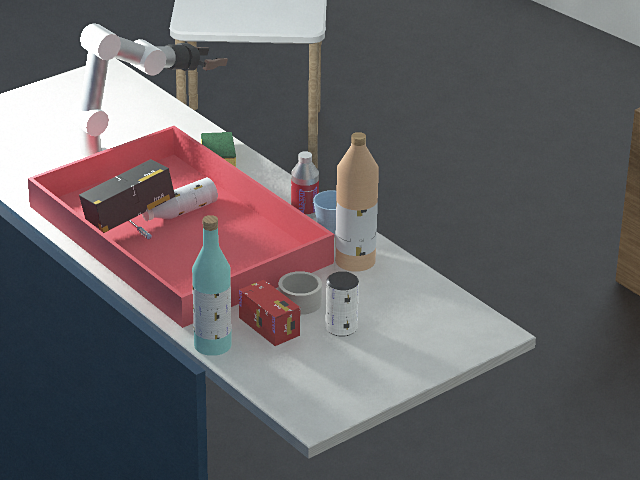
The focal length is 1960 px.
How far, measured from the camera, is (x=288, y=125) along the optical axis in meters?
6.016

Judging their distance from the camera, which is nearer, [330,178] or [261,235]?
[261,235]

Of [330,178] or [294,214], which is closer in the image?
[294,214]

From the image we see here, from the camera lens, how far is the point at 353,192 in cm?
412.5

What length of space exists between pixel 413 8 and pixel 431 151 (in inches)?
38.49

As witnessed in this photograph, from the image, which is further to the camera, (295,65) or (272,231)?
(295,65)

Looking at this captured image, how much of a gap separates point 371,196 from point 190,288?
430 millimetres

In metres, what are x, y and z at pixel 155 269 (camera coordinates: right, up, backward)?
(-0.354, -0.063, -4.222)

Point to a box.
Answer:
(127, 195)

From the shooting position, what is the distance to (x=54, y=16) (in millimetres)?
6628

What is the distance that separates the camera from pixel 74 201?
4.453m

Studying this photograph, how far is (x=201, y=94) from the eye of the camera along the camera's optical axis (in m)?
6.176

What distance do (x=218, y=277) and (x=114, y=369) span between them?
318 millimetres

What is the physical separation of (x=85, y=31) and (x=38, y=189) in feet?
1.248

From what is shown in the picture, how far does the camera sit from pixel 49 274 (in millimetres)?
3760

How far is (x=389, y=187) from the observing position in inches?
224.92

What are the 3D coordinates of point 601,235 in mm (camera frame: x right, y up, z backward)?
(790, 13, -5508)

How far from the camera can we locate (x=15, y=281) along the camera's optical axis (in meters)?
3.898
